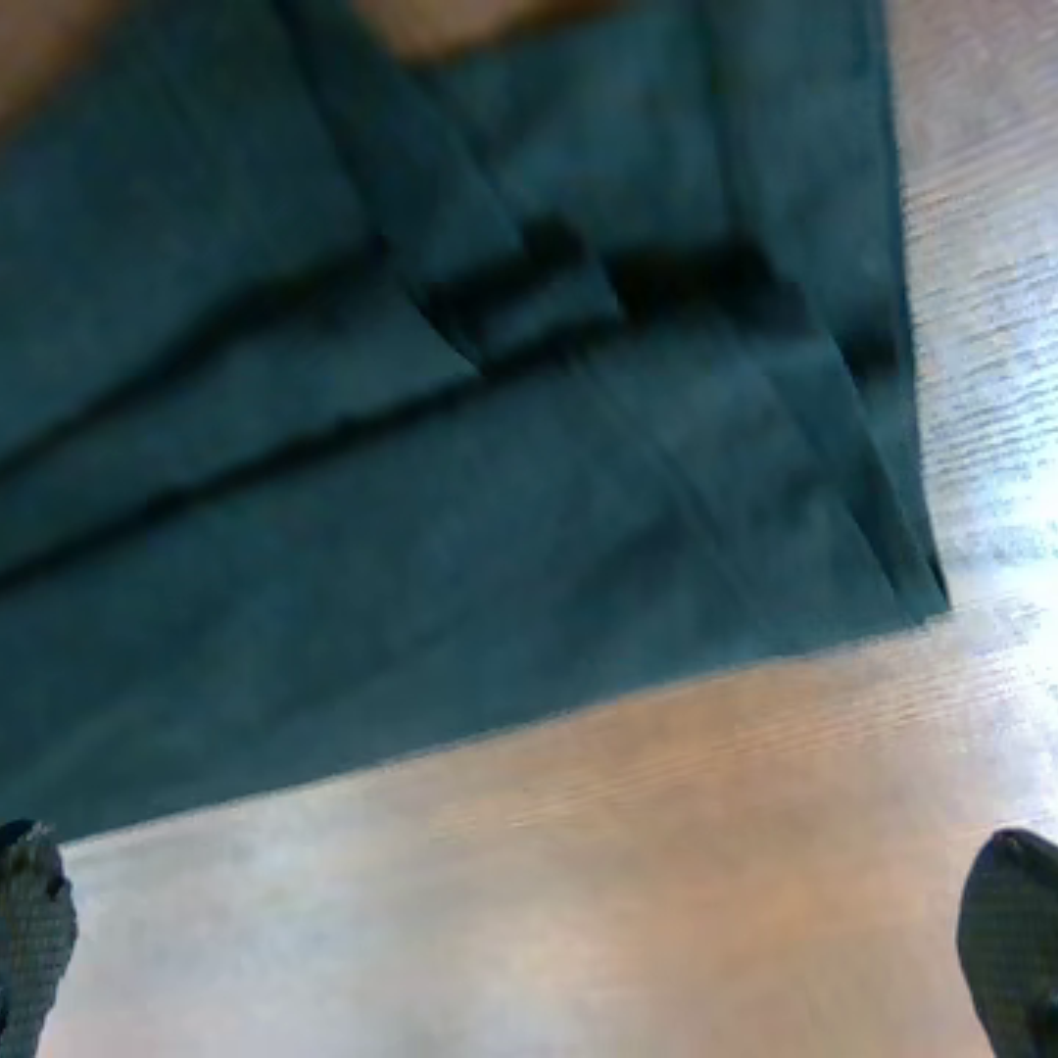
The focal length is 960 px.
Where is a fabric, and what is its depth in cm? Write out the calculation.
Position in the image: (233, 459)
Endpoints: (96, 65), (309, 778)
Span in pixels = √((309 − 96)² + (778 − 65)²) = 744 px
True span ≈ 15.7 cm
Depth = focal length × true span ÷ span in pixels = 960 × 15.7 ÷ 744 = 20.3 cm
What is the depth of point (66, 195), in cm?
16.3
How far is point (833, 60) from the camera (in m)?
0.141
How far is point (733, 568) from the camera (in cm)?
18.7
